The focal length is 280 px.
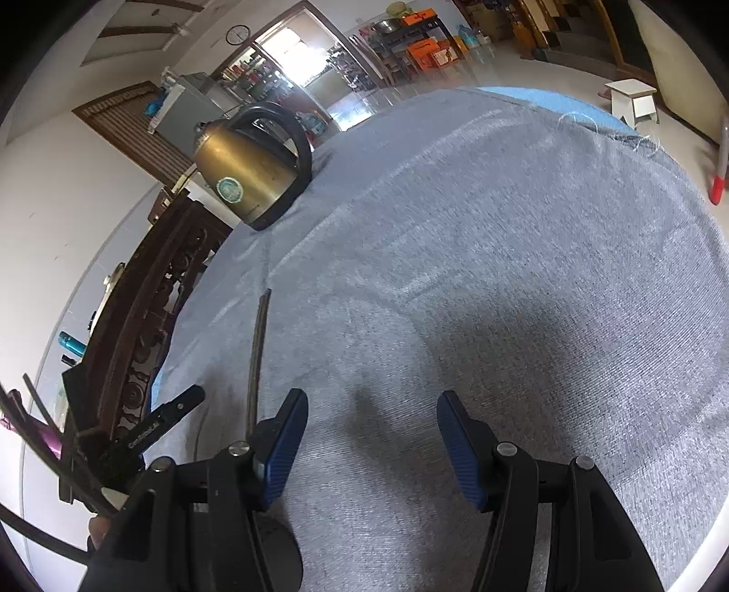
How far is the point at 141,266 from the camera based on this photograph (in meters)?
0.541

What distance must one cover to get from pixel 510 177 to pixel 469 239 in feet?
0.240

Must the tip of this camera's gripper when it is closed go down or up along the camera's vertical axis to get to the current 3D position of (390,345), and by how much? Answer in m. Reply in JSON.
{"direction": "up", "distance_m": 0.020}

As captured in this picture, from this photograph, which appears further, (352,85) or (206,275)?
(352,85)

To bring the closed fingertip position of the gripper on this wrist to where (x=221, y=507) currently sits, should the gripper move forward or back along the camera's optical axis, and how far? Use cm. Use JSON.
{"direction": "back", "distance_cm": 7.8}

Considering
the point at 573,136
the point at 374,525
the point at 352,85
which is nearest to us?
the point at 374,525

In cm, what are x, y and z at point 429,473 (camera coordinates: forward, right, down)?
(12.8, 3.1, 7.9)

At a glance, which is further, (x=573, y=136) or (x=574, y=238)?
(x=573, y=136)

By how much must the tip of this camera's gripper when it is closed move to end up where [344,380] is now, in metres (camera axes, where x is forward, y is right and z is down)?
(0.061, -0.018, 0.004)

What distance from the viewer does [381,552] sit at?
11.6 centimetres

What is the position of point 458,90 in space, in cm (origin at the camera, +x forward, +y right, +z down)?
(32.0, 14.4, -37.1)

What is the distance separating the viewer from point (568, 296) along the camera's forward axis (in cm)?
12.5

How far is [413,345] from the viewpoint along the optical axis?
0.171m

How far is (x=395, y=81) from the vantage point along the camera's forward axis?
284.0 centimetres

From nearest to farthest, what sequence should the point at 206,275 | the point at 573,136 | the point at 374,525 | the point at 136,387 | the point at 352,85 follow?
the point at 374,525 → the point at 573,136 → the point at 136,387 → the point at 206,275 → the point at 352,85

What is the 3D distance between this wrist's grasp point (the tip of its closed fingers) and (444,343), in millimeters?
57

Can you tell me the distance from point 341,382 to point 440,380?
0.235 ft

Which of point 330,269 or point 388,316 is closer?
point 388,316

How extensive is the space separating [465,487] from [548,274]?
12.6 centimetres

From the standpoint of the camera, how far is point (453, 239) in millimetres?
190

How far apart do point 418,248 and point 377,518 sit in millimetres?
186

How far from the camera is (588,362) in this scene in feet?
0.343

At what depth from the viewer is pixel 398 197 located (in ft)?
0.834

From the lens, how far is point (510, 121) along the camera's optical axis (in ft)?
0.703

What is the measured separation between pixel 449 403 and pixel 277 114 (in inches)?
17.24

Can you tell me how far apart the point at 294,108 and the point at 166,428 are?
4.634 meters

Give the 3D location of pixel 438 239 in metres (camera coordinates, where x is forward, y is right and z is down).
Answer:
(0.199, 0.051, -0.060)
